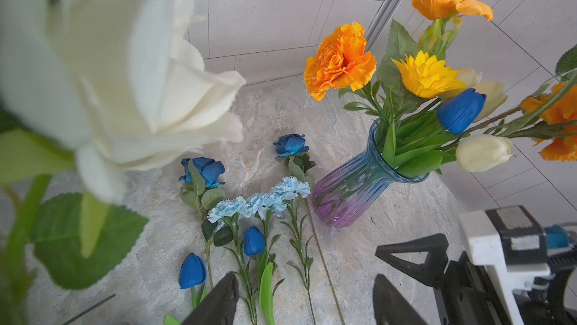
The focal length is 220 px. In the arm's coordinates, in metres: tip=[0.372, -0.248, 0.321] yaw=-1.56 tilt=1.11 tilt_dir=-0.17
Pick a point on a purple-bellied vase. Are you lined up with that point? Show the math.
Purple-bellied vase: pixel (352, 186)
Where the gripper would land if lowered straight down: (239, 306)
Gap right in the image ≈ 0.147 m
Gap up in the image ≈ 0.153 m
Image right, in the arm's axes = (cos(yaw), sin(yaw)) = (cos(-1.56), sin(-1.56)) = (0.011, -1.000)
Image up, in the arm's axes = (-sin(yaw), cos(yaw)) = (1.000, 0.011)
Move = gap right × image right + gap up × image up = 0.147 × (0.011, -1.000) + 0.153 × (1.000, 0.011) = (0.155, -0.145) m
New position = tip + move = (0.372, -0.248) + (0.155, -0.145) = (0.527, -0.393) m
Distance to move = √(0.155² + (-0.145)²) = 0.212 m
Lined up (within 0.02 m)? 0.212 ≥ 0.02, so no
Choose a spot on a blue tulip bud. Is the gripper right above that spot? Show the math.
Blue tulip bud: pixel (254, 238)
Where the gripper would land if lowered straight down: (239, 306)
Gap right in the image ≈ 0.005 m
Gap up in the image ≈ 0.084 m
Image right, in the arm's axes = (cos(yaw), sin(yaw)) = (cos(-1.56), sin(-1.56)) = (0.011, -1.000)
Image up, in the arm's axes = (-sin(yaw), cos(yaw)) = (1.000, 0.011)
Move = gap right × image right + gap up × image up = 0.005 × (0.011, -1.000) + 0.084 × (1.000, 0.011) = (0.084, -0.004) m
New position = tip + move = (0.372, -0.248) + (0.084, -0.004) = (0.456, -0.252) m
Distance to move = √(0.084² + (-0.004)²) = 0.084 m
Lined up (within 0.02 m)? 0.084 ≥ 0.02, so no
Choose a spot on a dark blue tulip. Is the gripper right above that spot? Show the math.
Dark blue tulip: pixel (457, 112)
Where the gripper would land if lowered straight down: (239, 306)
Gap right in the image ≈ 0.165 m
Gap up in the image ≈ 0.148 m
Image right, in the arm's axes = (cos(yaw), sin(yaw)) = (cos(-1.56), sin(-1.56)) = (0.011, -1.000)
Image up, in the arm's axes = (-sin(yaw), cos(yaw)) = (1.000, 0.011)
Move = gap right × image right + gap up × image up = 0.165 × (0.011, -1.000) + 0.148 × (1.000, 0.011) = (0.150, -0.163) m
New position = tip + move = (0.372, -0.248) + (0.150, -0.163) = (0.522, -0.411) m
Distance to move = √(0.150² + (-0.163)²) = 0.222 m
Lined up (within 0.02 m)? 0.222 ≥ 0.02, so no
